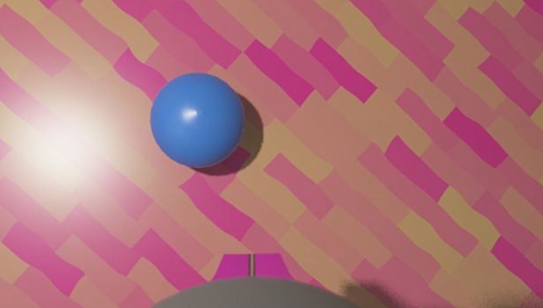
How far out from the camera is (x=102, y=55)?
1.168ft

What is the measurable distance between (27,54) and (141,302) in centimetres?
20.4

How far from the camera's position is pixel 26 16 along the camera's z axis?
1.145 feet

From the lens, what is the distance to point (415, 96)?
1.303 ft

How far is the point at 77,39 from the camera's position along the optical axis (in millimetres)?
354

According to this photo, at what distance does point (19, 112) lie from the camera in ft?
1.122

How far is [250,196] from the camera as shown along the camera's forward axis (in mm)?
366

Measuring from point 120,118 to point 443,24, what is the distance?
10.97 inches

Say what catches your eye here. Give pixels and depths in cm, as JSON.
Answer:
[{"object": "ball", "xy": [197, 120], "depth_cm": 29.8}]

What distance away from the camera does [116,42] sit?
1.177 feet

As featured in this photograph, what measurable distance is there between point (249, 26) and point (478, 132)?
0.212 metres

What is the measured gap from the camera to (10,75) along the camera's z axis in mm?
343

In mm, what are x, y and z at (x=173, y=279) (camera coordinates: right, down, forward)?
(-75, 95, 350)

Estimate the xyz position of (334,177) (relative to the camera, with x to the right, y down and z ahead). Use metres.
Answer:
(0.051, 0.020, 0.379)
